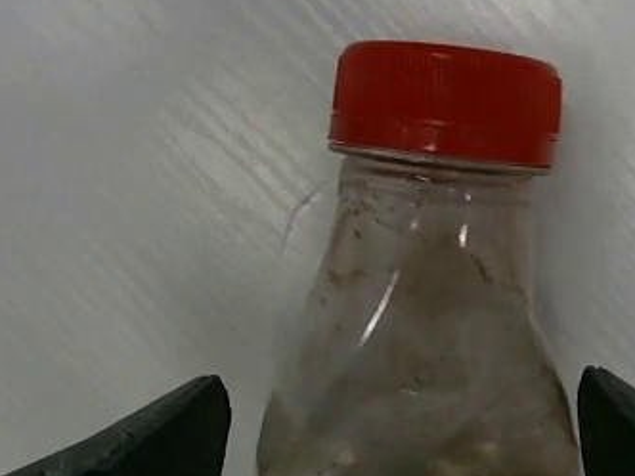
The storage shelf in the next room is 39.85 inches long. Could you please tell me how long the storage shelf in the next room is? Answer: 39.85 inches
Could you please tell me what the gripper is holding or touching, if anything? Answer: The gripper doesn't appear to be holding anything yet, though its dark fingers are on either side of the object in front of it.
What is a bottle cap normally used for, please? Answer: Sealing a bottle
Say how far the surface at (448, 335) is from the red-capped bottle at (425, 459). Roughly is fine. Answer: 2 cm.
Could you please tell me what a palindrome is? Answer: A palindrome is a word or phrase that reads the same forwards and backwards, such as "level".
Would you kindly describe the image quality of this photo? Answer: The photo is rather soft and slightly blurry, with dull, muted lighting.
